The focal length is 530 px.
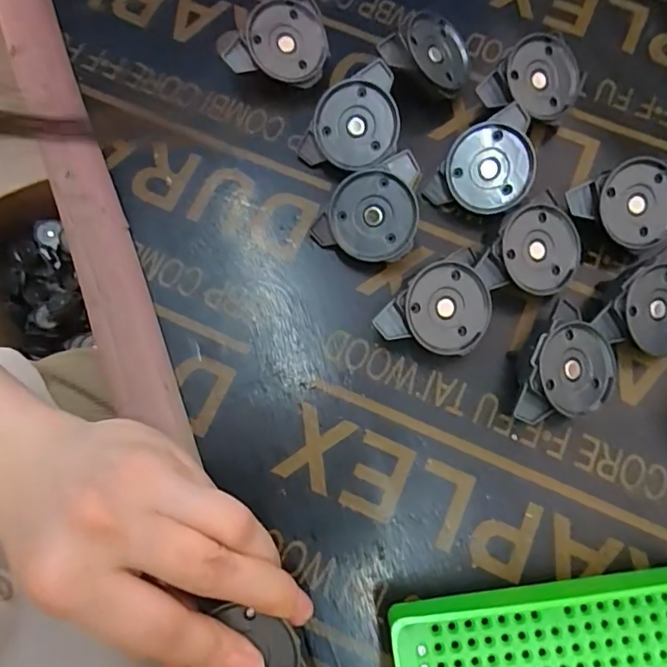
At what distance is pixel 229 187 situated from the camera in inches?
11.29

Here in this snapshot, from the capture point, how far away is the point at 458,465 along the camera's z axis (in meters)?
0.246

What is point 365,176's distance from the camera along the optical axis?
25.5cm

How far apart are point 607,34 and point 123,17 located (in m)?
0.285

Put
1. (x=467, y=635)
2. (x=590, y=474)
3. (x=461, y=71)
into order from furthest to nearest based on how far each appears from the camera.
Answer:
(x=461, y=71) > (x=590, y=474) > (x=467, y=635)

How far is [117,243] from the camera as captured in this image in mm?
267

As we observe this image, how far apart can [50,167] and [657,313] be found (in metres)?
0.313

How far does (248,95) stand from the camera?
298mm

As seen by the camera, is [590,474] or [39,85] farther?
[39,85]

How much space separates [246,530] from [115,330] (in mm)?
118

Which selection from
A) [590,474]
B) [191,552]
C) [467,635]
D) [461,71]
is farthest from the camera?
[461,71]

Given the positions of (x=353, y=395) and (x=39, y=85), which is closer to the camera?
(x=353, y=395)

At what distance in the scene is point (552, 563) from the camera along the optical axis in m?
0.234

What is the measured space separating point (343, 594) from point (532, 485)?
9.9cm

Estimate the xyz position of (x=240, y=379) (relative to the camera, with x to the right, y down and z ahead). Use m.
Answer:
(-0.045, 0.022, 0.256)

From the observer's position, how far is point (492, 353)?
10.32 inches

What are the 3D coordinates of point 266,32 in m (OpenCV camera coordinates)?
(-0.036, -0.159, 0.284)

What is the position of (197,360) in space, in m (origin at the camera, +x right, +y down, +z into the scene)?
(-0.067, 0.013, 0.260)

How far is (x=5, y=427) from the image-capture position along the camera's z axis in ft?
0.767

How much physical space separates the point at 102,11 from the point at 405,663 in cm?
38.2

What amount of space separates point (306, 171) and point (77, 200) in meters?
0.120

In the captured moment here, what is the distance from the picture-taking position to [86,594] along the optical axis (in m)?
0.173
